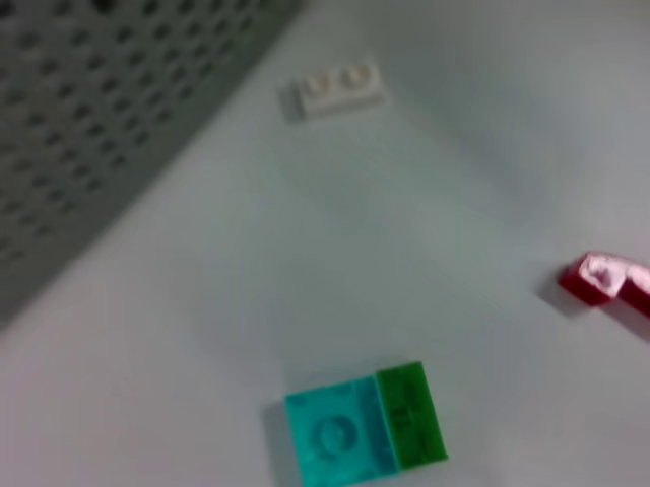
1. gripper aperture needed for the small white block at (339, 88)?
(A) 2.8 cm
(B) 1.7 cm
B
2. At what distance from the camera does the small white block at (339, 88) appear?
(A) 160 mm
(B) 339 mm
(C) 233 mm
C
